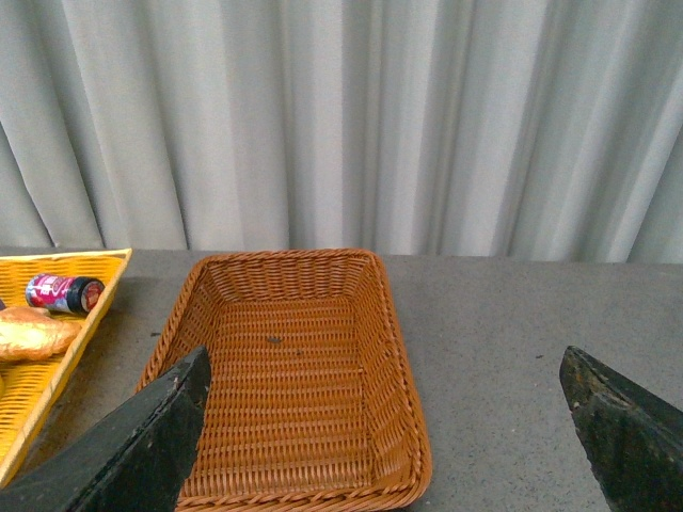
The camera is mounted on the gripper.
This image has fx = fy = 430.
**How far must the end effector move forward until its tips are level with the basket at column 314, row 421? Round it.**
0.20 m

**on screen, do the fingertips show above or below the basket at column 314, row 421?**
Above

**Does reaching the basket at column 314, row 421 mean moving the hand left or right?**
Left

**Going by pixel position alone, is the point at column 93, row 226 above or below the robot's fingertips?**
Above

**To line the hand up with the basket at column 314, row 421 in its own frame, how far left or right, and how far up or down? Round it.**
0.04 m left / 0.27 m down

